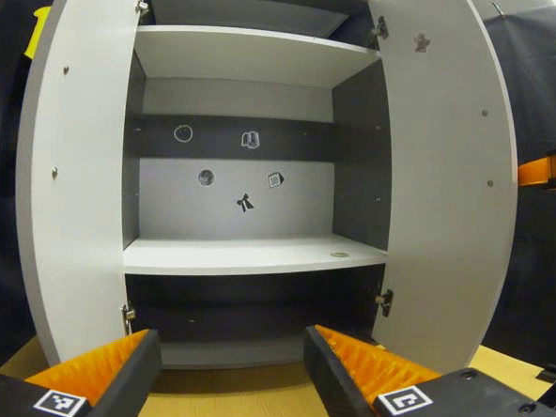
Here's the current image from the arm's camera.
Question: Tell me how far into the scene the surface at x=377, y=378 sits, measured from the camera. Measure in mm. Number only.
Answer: 94

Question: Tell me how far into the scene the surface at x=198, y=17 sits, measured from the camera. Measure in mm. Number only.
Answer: 592

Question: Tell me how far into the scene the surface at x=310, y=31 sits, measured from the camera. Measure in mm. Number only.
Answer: 699

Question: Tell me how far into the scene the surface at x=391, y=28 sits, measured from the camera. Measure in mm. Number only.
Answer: 465

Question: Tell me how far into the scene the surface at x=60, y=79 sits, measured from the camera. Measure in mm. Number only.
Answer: 166

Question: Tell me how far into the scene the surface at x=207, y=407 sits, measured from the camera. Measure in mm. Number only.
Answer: 442

